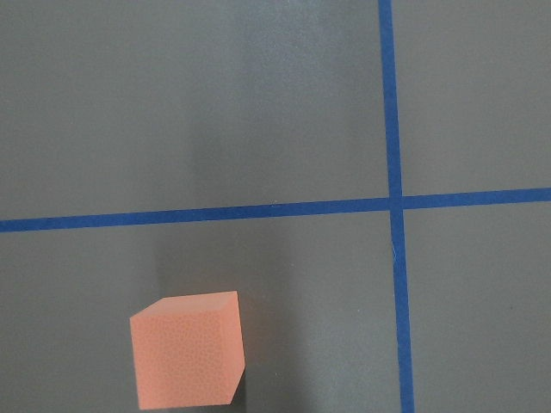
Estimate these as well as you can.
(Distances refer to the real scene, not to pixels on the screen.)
point (281, 290) / point (258, 106) distance = 0.147 m
depth reading for point (258, 106) = 0.316 m
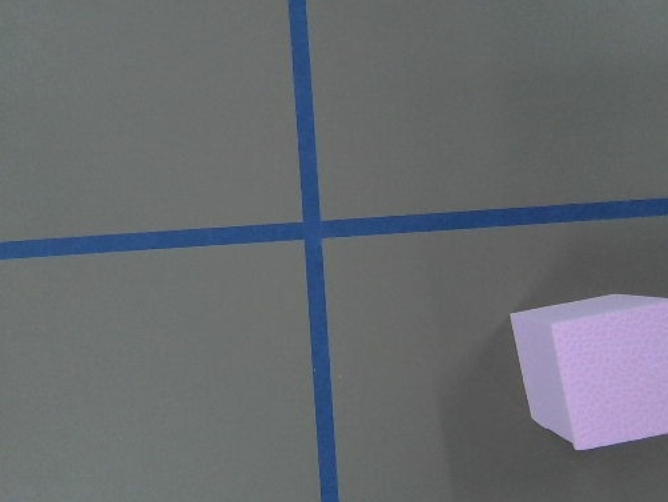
point (623, 12) / point (502, 453) distance = 0.260 m
depth reading for point (145, 131) = 0.351 m
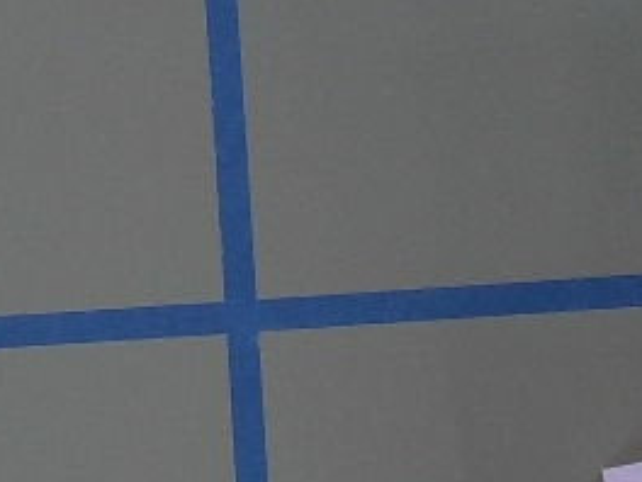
point (567, 118) / point (604, 88) distance = 0.015 m
depth reading for point (604, 88) = 0.367 m
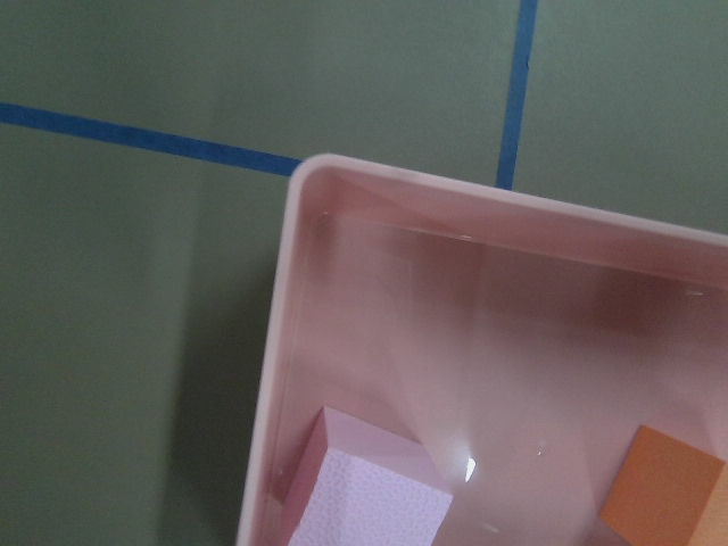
point (668, 195) / point (31, 498) distance = 0.410 m
depth reading for point (31, 498) = 0.288 m
